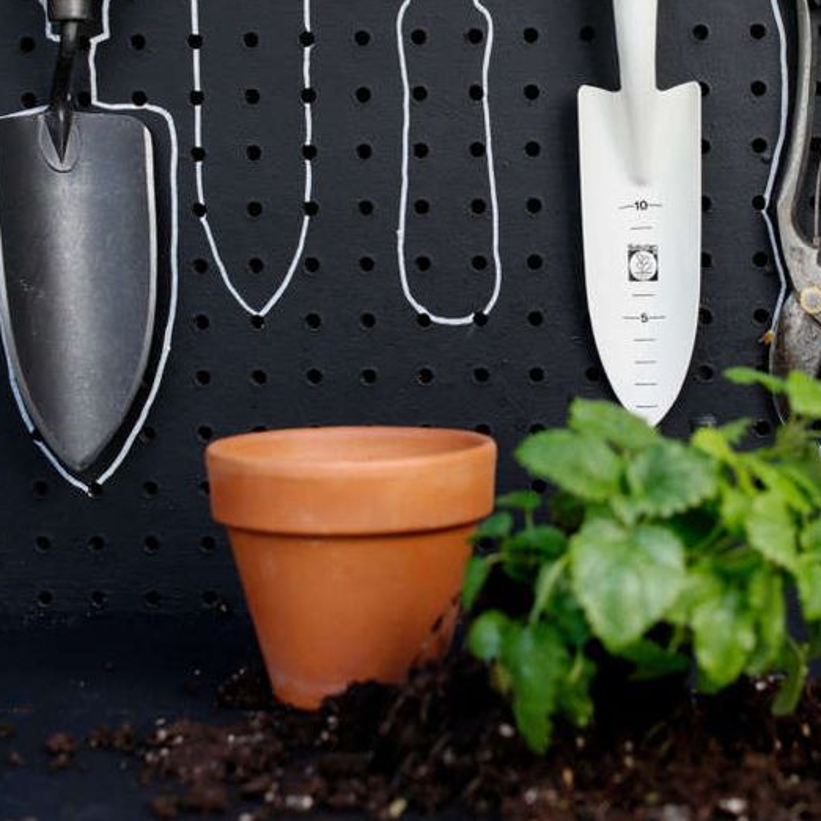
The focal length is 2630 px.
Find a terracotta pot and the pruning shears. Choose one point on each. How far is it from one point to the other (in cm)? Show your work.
Terracotta pot: pixel (349, 544), depth ≈ 104.2 cm
Pruning shears: pixel (818, 170), depth ≈ 124.1 cm
Offset in the image plane ≈ 25.3 cm
Depth offset = 124.1 - 104.2 = 19.9 cm
Distance = sqrt(offset in the image plane^2 + depth offset^2) = sqrt(25.3^2 + 19.9^2) = 32.2 cm
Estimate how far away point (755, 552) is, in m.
0.949
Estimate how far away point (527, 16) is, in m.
1.259
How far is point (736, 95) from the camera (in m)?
1.252
